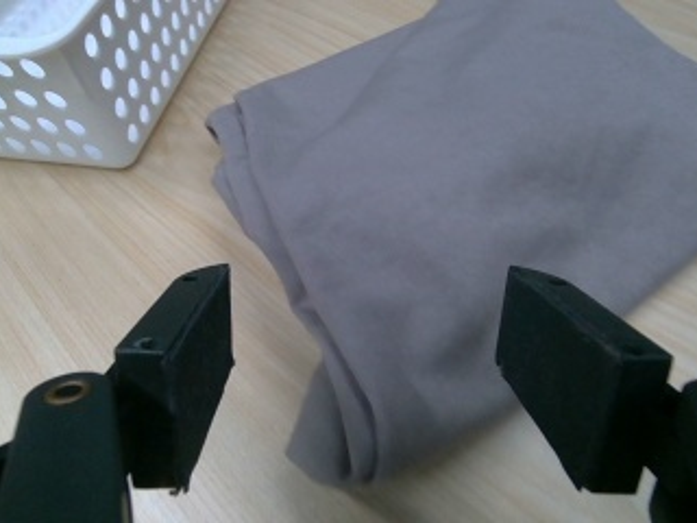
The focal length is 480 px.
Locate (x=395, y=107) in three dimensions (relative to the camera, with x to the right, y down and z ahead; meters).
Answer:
(0.022, -0.075, 0.232)

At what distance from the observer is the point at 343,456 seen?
15.2 cm

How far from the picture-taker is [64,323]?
18.3 cm

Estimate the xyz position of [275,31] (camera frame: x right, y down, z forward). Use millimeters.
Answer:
(-45, -141, 287)

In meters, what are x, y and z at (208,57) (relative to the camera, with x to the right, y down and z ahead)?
(-0.084, -0.121, 0.276)

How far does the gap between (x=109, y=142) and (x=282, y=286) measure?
0.106m

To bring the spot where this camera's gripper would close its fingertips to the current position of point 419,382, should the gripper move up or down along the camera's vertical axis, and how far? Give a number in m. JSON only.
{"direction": "down", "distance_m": 0.035}

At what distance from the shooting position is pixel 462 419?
15.5 cm

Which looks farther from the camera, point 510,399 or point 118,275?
point 118,275

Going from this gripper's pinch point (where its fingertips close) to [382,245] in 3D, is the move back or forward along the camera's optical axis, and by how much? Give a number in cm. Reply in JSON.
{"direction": "forward", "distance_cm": 7.2}

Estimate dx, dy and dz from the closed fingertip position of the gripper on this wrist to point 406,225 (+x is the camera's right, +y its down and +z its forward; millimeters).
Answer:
(21, -21, 76)

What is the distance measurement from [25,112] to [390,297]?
17.4cm

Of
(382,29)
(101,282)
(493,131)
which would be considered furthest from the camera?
(382,29)

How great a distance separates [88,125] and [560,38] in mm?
236

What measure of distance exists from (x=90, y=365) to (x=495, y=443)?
0.148 m

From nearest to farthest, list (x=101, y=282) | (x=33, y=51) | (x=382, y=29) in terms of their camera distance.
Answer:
(x=33, y=51)
(x=101, y=282)
(x=382, y=29)

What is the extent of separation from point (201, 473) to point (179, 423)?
9.8cm

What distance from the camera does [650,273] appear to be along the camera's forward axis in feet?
0.612

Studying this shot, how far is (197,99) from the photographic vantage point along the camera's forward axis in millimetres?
255

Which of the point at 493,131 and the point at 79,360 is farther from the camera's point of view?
the point at 493,131

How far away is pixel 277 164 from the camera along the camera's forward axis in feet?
0.693

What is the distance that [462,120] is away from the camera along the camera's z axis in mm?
222

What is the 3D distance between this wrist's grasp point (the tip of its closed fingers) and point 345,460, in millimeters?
69

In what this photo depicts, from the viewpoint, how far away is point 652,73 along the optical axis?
9.38 inches

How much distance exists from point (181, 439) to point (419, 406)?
0.099m

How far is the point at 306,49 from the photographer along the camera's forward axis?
0.276 m

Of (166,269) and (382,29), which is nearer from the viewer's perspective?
(166,269)
